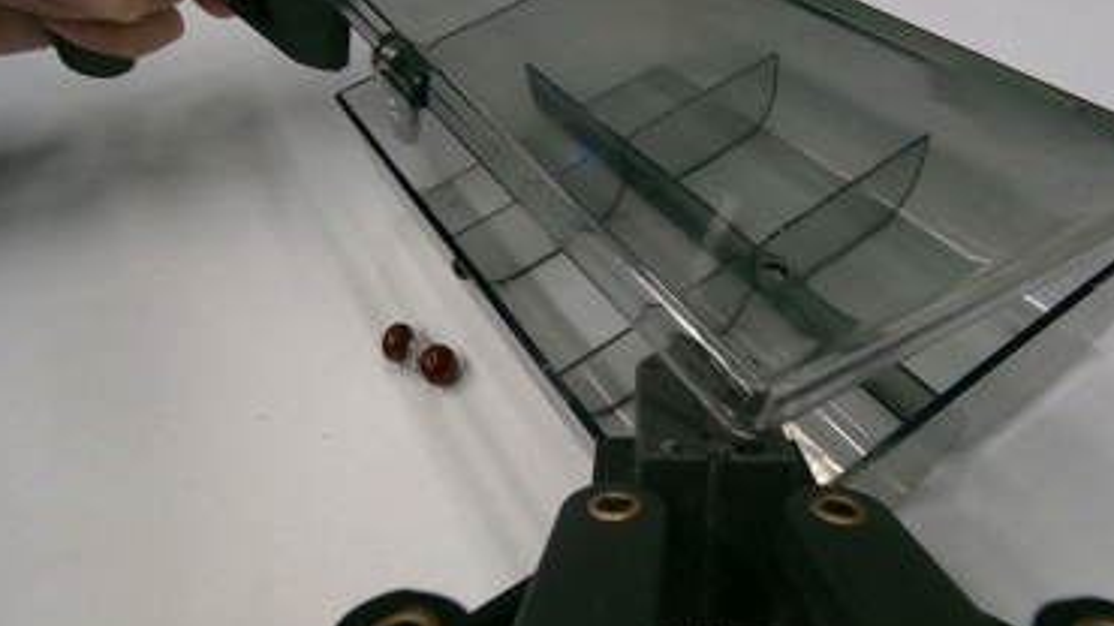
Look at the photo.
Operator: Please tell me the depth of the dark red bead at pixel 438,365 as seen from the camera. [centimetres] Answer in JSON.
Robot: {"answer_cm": 17.9}
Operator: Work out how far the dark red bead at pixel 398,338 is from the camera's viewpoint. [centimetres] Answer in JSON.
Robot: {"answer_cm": 18.8}
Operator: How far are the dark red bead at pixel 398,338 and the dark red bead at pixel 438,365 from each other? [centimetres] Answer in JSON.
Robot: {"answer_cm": 1.8}
